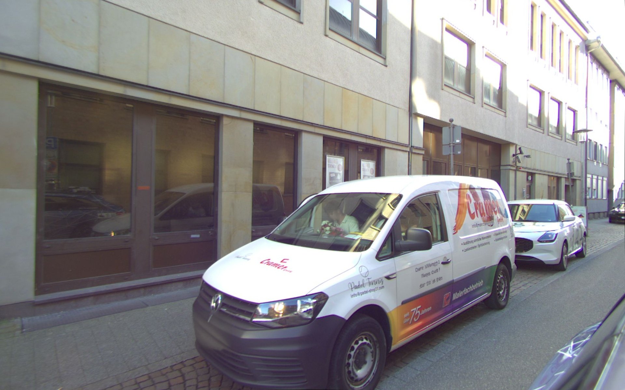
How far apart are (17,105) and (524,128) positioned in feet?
59.4

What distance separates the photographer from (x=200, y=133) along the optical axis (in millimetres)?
5358

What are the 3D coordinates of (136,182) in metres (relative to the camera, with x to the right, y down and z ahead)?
(-2.51, -0.12, 4.73)

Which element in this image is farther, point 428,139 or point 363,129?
point 428,139

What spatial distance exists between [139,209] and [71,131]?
4.24 feet

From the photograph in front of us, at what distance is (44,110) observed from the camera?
157 inches

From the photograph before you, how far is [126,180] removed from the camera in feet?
15.3

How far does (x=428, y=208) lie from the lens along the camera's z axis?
3.67 m

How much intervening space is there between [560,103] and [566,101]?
0.49 meters

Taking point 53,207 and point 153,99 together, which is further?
point 153,99

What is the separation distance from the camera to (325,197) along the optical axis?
4.21 m

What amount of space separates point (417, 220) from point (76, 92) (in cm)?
457

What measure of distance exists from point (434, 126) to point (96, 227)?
10.5m

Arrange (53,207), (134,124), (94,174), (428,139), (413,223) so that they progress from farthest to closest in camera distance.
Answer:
(428,139), (134,124), (94,174), (53,207), (413,223)

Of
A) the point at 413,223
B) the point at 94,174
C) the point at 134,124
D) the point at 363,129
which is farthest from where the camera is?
the point at 363,129

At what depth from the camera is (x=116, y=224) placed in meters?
4.92

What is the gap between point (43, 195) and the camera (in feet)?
13.1

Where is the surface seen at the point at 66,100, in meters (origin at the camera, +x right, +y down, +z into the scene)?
(-3.13, -1.13, 4.18)

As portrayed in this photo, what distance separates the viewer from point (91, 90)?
4329 mm

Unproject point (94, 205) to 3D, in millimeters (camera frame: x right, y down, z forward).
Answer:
(-2868, 182, 4328)

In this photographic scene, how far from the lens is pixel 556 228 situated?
22.0 feet

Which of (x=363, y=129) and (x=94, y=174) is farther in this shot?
(x=363, y=129)

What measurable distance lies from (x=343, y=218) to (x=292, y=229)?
0.70 metres
